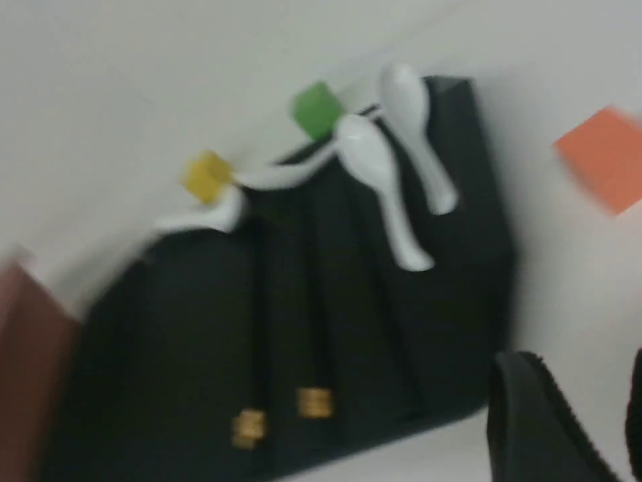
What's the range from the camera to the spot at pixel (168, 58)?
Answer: About 61.5cm from the camera.
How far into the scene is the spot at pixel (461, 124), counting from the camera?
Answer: Somewhere near 40.7cm.
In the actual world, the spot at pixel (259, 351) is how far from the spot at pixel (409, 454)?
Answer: Close to 14.9cm.
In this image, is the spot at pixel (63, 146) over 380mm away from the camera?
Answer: Yes.
